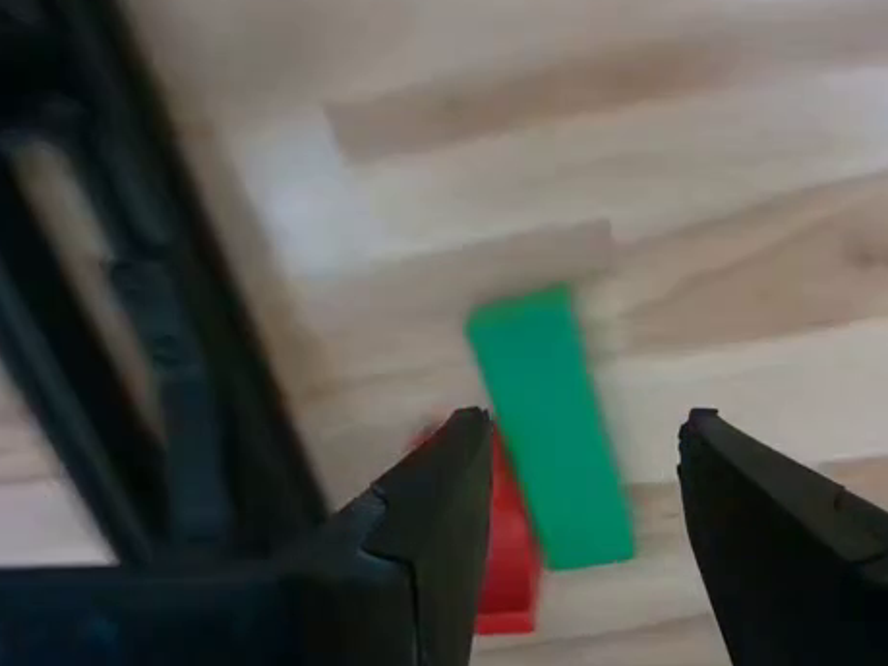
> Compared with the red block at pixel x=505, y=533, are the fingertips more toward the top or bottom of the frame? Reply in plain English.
The fingertips are closer to the top edge than the red block at pixel x=505, y=533.
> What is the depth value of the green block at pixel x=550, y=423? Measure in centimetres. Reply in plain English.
I'd estimate 18.0 cm.
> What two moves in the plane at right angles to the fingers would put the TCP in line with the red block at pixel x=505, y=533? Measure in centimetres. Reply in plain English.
Adjust 1.8 cm to the left and 7.2 cm down.
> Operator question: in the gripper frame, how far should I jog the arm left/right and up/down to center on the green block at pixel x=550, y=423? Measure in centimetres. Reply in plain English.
To center the green block at pixel x=550, y=423 on the tool axis, the gripper moves 0.4 cm to the left and 3.3 cm down.
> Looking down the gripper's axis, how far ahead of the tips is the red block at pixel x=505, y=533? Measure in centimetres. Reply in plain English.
Around 6.5 cm forward.
